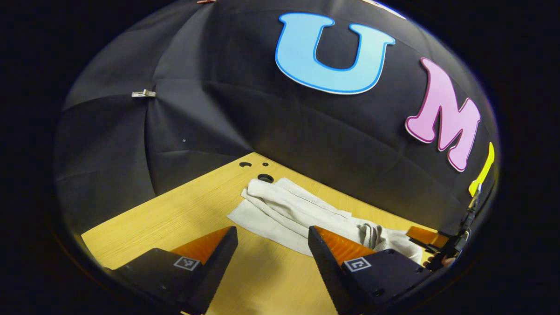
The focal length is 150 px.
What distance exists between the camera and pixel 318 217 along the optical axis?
35.3cm

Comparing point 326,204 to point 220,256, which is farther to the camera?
point 326,204

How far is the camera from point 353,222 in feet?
1.196

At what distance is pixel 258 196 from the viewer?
14.20 inches

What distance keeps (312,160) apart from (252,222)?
294mm

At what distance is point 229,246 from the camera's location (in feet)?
0.360

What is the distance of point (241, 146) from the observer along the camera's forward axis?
1.868 feet

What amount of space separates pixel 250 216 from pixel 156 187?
0.519 meters

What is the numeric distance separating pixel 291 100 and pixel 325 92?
0.101 metres

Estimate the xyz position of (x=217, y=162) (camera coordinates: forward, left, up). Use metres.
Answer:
(0.585, 0.261, -0.025)

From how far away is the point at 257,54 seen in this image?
33.0 cm

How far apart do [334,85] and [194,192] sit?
453 millimetres

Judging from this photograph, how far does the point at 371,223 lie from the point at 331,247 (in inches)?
15.47

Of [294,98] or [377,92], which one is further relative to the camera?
[294,98]

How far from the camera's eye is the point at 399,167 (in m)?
0.343

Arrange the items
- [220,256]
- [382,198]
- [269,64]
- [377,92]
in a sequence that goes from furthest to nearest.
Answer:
1. [382,198]
2. [269,64]
3. [377,92]
4. [220,256]

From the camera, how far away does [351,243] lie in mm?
100

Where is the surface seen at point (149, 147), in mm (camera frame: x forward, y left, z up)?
(423, 518, 48)

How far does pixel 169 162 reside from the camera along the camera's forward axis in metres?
0.497

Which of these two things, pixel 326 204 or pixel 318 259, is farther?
pixel 326 204

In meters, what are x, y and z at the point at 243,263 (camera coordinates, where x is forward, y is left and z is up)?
(0.202, 0.065, -0.221)

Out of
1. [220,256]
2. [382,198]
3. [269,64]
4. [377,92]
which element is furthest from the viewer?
[382,198]

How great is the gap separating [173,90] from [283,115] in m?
0.432
